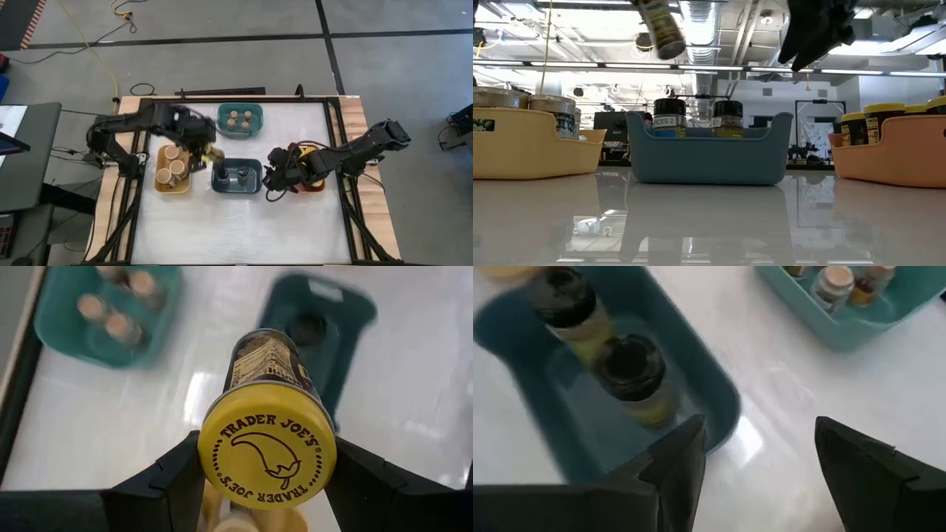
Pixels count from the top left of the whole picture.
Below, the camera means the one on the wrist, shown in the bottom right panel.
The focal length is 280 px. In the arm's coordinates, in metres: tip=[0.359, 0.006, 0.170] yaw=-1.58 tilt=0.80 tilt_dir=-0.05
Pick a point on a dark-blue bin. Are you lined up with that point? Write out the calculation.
Dark-blue bin: pixel (716, 406)
Going straight down, the gripper lands at: (739, 474)
Error right in the image ≈ -0.024 m
Error up in the image ≈ 0.062 m
Image right, in the arm's axes = (cos(yaw), sin(yaw)) = (cos(-1.58), sin(-1.58)) = (-0.009, -1.000)
Image up, in the arm's axes = (-sin(yaw), cos(yaw)) = (1.000, -0.009)
Move = error right × image right + error up × image up = -0.024 × (-0.009, -1.000) + 0.062 × (1.000, -0.009) = (0.062, 0.023) m
Target = tip + move = (0.359, 0.006) + (0.062, 0.023) = (0.421, 0.029) m
Length of the move = √(0.062² + 0.023²) = 0.066 m
Lined up (within 0.02 m)? 0.066 ≥ 0.02, so no
